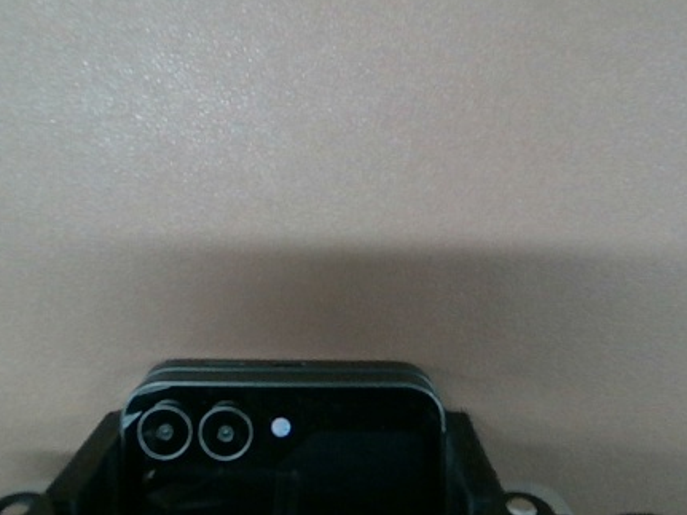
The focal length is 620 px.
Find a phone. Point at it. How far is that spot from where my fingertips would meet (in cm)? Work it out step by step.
Where the fingertips would meet: pixel (286, 436), depth ≈ 16.4 cm
Phone: pixel (268, 467), depth ≈ 13.3 cm
Forward = object depth − fingertip depth = 13.3 − 16.4 = -3.1 cm
Right of the fingertips ≈ -0.2 cm
Down from the fingertips ≈ -0.5 cm
Straight-line distance = √(forward² + right² + down²) = √((-3.1)² + (-0.2)² + (-0.5)²) = 3.1 cm
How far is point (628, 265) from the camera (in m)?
0.150
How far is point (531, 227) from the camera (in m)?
0.149
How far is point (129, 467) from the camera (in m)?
0.132
